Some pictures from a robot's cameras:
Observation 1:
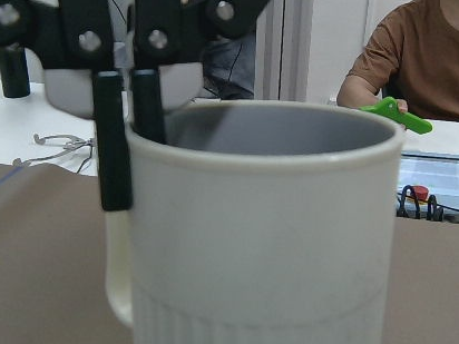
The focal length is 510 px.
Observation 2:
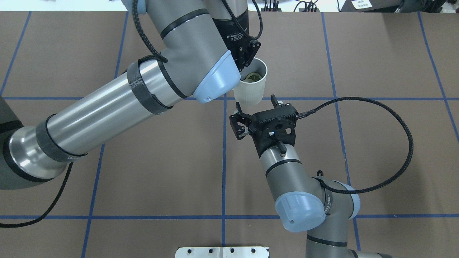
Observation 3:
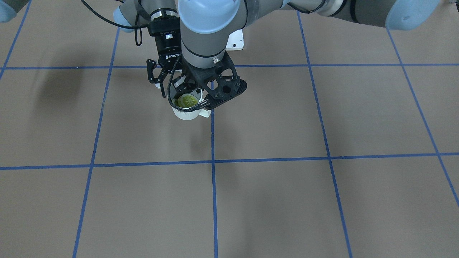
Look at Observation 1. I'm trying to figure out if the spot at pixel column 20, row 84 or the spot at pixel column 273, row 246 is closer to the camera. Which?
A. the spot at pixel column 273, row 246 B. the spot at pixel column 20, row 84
A. the spot at pixel column 273, row 246

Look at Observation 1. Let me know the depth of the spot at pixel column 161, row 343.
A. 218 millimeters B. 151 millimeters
B. 151 millimeters

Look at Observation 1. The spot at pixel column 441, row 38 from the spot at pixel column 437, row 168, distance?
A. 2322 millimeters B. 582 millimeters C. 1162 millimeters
B. 582 millimeters

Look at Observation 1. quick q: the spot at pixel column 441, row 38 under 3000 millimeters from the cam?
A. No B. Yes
B. Yes

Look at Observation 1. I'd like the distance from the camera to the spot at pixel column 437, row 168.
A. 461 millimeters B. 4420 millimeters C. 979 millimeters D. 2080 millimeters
C. 979 millimeters

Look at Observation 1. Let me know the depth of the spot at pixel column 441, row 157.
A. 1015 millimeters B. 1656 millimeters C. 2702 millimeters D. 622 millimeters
A. 1015 millimeters

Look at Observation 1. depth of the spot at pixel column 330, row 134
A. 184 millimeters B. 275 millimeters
A. 184 millimeters

